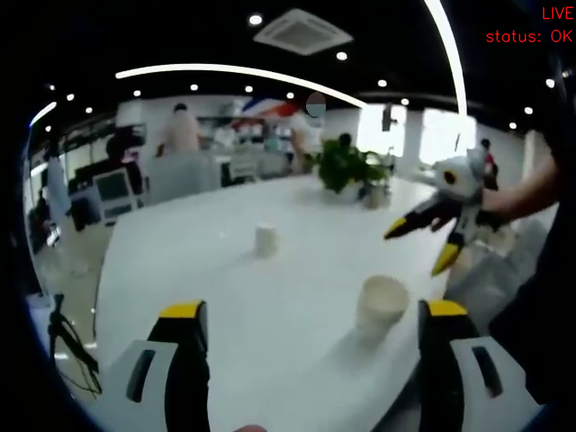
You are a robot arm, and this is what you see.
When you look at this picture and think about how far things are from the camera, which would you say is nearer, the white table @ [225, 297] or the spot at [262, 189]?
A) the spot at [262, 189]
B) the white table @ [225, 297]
B) the white table @ [225, 297]

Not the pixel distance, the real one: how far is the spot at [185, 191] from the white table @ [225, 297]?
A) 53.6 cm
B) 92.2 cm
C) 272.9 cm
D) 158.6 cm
B) 92.2 cm

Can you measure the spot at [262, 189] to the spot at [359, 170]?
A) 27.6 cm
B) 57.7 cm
B) 57.7 cm

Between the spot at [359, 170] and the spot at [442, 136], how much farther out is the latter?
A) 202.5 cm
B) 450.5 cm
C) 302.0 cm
C) 302.0 cm

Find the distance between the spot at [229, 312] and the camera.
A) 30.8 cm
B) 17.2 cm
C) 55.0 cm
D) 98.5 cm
A) 30.8 cm

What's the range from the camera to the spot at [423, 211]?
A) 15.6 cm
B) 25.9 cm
B) 25.9 cm

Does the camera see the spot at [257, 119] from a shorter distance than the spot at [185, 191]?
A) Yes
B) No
B) No

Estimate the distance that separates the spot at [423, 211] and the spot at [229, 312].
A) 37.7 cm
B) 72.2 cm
A) 37.7 cm

